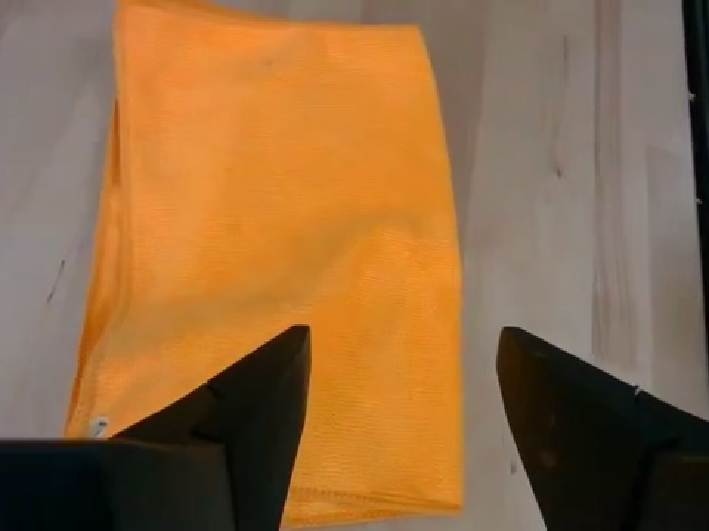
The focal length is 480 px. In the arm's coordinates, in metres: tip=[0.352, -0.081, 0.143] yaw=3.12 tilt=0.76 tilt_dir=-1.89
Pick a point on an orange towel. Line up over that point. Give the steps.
Orange towel: at (276, 223)
Going straight down, the gripper lands at: (307, 410)
Gap right in the image ~ -0.023 m
Gap up in the image ~ 0.094 m
Image right, in the arm's axes = (cos(yaw), sin(yaw)) = (cos(3.12), sin(3.12)) = (-1.000, 0.022)
Image up, in the arm's axes = (-sin(yaw), cos(yaw)) = (-0.022, -1.000)
Move = gap right * image right + gap up * image up = -0.023 * (-1.000, 0.022) + 0.094 * (-0.022, -1.000) = (0.021, -0.095) m
New position = tip + move = (0.352, -0.081) + (0.021, -0.095) = (0.373, -0.176) m
Distance to move = sqrt(0.021**2 + (-0.095)**2) = 0.097 m
Lined up to begin with (within 0.02 m)? 0.097 >= 0.02, so no
